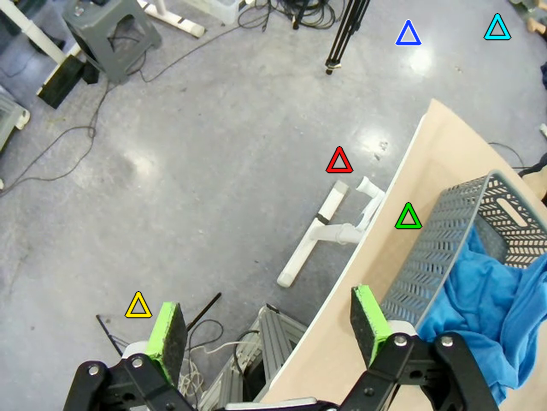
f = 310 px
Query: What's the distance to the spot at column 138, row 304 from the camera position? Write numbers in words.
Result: one hundred twenty-five centimetres
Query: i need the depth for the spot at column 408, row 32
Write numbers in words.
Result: one hundred forty-three centimetres
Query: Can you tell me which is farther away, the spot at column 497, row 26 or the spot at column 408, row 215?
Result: the spot at column 497, row 26
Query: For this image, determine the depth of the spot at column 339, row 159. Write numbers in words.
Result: one hundred thirty-five centimetres
